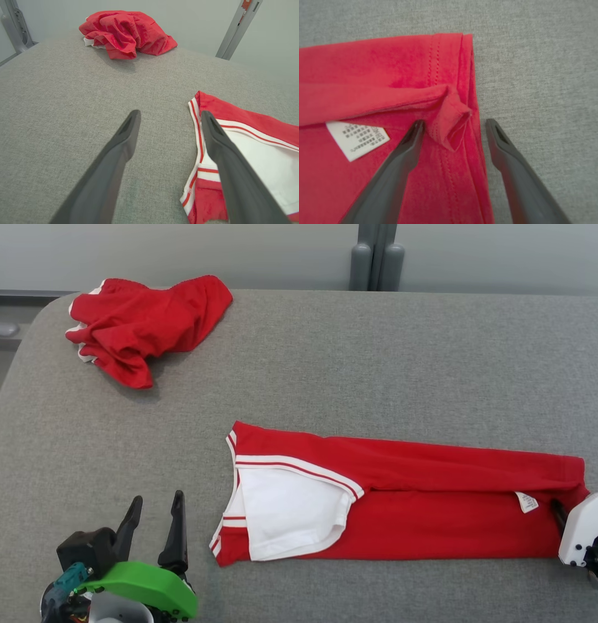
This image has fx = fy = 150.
**What depth would a depth sensor at the camera report for the spot at pixel [148, 74] in cm?**
29.0 centimetres

**Can you tell me whether the crumpled garment located at [126, 32] or the spot at pixel [7, 171] is closer to the camera?**
the spot at pixel [7, 171]

**Which is more close to camera, the spot at pixel [95, 22] or the spot at pixel [133, 197]?**
the spot at pixel [133, 197]

**Compare the spot at pixel [199, 73] with the spot at pixel [269, 137]: which one is closer to the camera?**
the spot at pixel [269, 137]

**Say the depth of the spot at pixel [57, 139]. [cm]**
19.3 centimetres

**What is the true 3D distance from the crumpled garment located at [126, 32] to the spot at pixel [148, 74] in cm?**
8.3 centimetres

